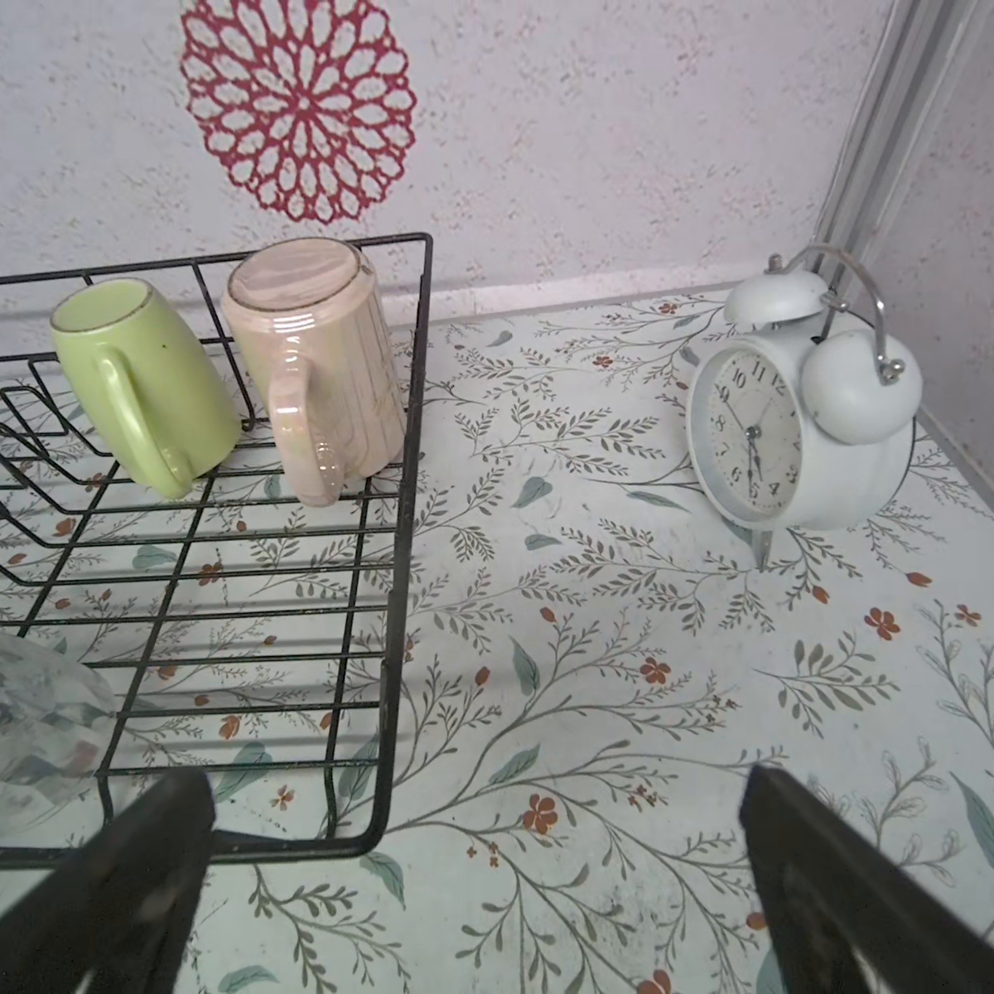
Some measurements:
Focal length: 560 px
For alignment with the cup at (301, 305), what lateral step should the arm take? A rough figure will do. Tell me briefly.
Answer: Best guess: 9 centimeters to the left.
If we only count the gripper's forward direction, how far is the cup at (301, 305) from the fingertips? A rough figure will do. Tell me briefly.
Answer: About 23 centimeters, forward only.
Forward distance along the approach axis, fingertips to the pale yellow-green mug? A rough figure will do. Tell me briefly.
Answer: 25 centimeters.
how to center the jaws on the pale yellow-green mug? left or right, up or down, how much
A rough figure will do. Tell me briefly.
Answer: I'd say 19 centimeters to the left and 0 centimeters up.
